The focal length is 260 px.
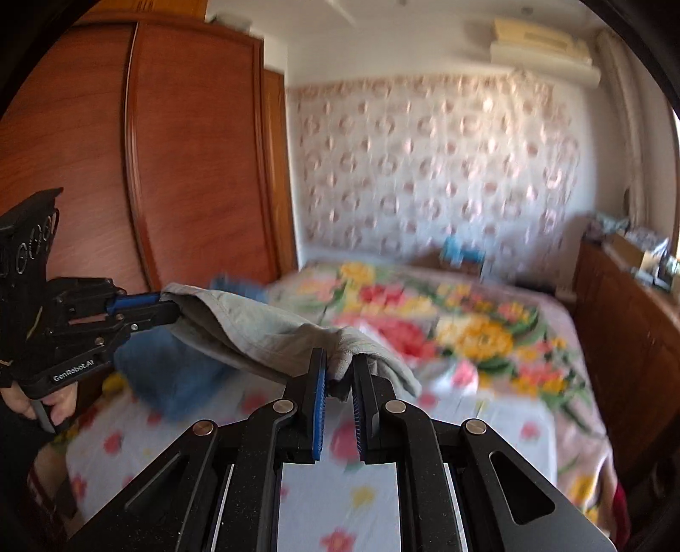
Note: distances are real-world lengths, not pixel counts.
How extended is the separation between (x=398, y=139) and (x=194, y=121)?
1497 mm

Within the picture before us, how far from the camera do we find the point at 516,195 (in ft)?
5.118

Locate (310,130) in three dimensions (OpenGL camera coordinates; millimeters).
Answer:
(-225, 1375, -1977)

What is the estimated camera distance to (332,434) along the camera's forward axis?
0.354m

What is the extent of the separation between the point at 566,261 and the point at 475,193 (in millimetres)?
933

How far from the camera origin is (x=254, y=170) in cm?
110.2

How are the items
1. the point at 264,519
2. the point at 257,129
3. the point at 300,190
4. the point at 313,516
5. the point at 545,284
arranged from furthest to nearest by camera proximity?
1. the point at 300,190
2. the point at 545,284
3. the point at 257,129
4. the point at 313,516
5. the point at 264,519

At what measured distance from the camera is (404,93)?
1.560m

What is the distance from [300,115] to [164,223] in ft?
5.850

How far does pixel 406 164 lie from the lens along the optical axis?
1.818 m

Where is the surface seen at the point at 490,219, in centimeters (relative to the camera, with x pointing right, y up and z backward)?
(113.5, 55.0, -172.8)

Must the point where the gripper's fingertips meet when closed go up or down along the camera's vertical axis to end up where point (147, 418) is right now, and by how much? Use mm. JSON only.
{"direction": "down", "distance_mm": 189}

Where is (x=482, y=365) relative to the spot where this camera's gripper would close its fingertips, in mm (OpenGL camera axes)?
(456, -190, -615)

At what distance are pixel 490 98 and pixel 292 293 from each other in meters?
1.912

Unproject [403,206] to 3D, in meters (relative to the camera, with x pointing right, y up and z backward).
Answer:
(0.513, 0.674, -1.965)

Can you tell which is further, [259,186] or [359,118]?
[359,118]

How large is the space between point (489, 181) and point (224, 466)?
210.4cm

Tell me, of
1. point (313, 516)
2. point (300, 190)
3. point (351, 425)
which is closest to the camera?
point (313, 516)

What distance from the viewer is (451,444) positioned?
0.066 m

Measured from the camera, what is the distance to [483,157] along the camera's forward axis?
155.4 cm

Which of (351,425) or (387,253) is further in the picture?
(387,253)

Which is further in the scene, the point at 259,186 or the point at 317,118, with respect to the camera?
the point at 317,118

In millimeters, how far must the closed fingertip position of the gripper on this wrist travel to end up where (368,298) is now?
1055

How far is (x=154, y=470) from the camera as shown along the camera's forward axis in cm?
4.8

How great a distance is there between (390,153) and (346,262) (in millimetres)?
979

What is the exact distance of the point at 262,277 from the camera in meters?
1.297

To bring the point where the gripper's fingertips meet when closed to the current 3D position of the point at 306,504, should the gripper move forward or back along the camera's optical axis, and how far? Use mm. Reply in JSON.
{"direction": "forward", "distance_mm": 127}
